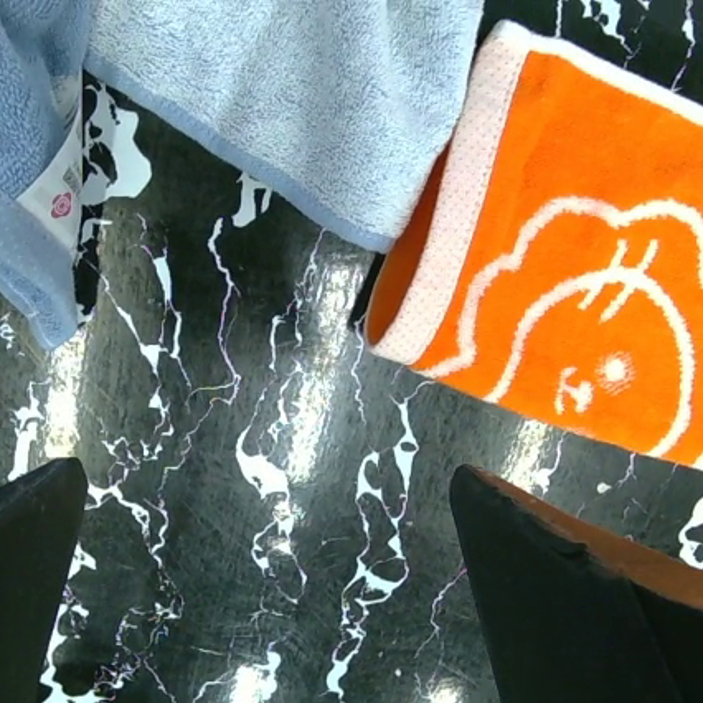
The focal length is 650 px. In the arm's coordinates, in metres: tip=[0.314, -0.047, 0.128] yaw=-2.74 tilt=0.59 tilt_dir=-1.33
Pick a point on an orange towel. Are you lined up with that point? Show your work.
Orange towel: pixel (591, 274)
Spot straight below the gripper: (240, 363)
Error right in the image ≈ 0.137 m
Error up in the image ≈ 0.038 m
Image right, in the arm's axes = (cos(yaw), sin(yaw)) = (cos(-2.74), sin(-2.74)) = (-0.920, -0.391)
Image up, in the arm's axes = (-sin(yaw), cos(yaw)) = (0.391, -0.920)
Move = error right · image right + error up · image up = 0.137 · (-0.920, -0.391) + 0.038 · (0.391, -0.920) = (-0.111, -0.089) m
Target = tip + move = (0.314, -0.047) + (-0.111, -0.089) = (0.203, -0.136) m
Distance to move = √((-0.111)² + (-0.089)²) = 0.142 m
Lined up (within 0.02 m)? 0.142 ≥ 0.02, so no
